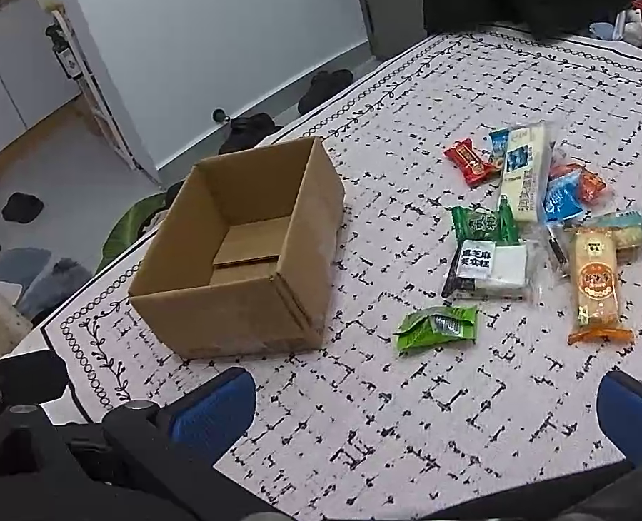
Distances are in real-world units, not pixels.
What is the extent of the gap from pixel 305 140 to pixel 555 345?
0.311 metres

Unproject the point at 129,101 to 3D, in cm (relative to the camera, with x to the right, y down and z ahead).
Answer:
(-57.4, -45.0, 144.6)

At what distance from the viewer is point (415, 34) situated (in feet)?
5.356

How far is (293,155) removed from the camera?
0.543m

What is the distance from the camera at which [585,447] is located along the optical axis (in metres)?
0.306

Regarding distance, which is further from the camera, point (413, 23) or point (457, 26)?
point (413, 23)

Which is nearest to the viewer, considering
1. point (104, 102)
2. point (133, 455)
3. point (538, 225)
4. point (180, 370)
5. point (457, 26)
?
point (133, 455)

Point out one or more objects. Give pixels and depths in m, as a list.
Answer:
- black-and-white pack (488, 267): 0.419 m
- long white pack (526, 178): 0.469 m
- empty open cardboard box (248, 249): 0.581 m
- orange bar (598, 287): 0.359 m

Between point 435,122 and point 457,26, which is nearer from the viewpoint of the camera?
point 435,122

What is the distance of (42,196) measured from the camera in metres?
1.898

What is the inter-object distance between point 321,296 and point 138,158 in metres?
1.421

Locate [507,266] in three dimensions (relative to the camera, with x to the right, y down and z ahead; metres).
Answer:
(0.153, 0.005, 0.420)

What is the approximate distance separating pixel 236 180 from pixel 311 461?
32.0 centimetres

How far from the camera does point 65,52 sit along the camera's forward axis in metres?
1.524

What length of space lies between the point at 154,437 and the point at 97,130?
233.4 cm

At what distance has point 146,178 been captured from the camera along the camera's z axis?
170.8 cm

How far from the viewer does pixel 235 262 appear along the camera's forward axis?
569mm

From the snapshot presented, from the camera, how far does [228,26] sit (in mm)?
1515
